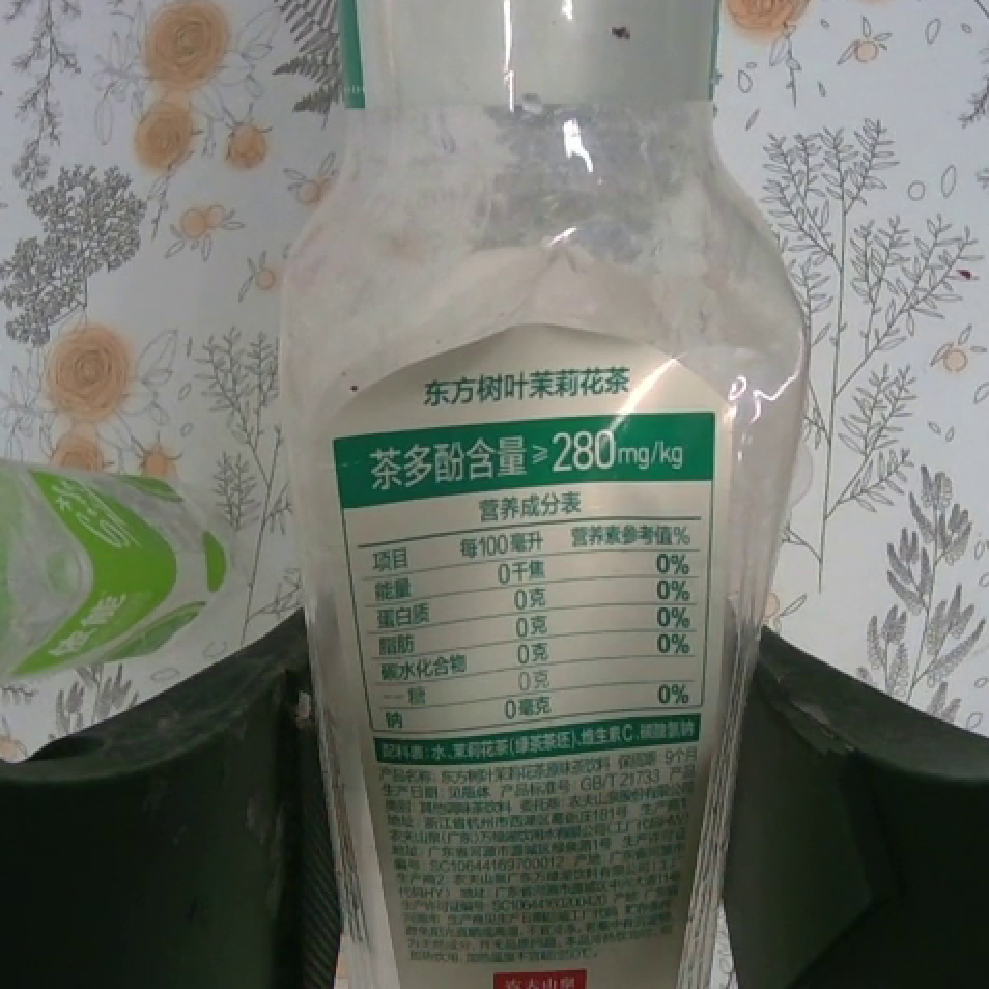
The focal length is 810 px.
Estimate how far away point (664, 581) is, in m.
0.090
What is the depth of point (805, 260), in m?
0.293
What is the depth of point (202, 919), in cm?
7.1
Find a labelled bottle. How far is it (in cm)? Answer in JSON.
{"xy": [13, 573], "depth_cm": 21.8}
